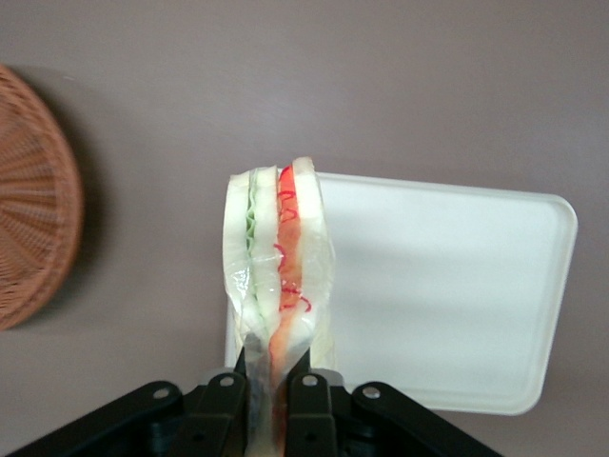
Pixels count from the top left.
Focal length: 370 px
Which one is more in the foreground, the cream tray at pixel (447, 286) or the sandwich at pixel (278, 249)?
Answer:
The sandwich is in front.
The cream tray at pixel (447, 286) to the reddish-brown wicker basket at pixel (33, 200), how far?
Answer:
Estimated: 46.7 centimetres.
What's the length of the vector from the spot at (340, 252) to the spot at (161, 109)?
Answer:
Looks like 25.0 centimetres.
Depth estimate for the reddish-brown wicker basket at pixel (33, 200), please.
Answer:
Estimated at 39.3 centimetres.
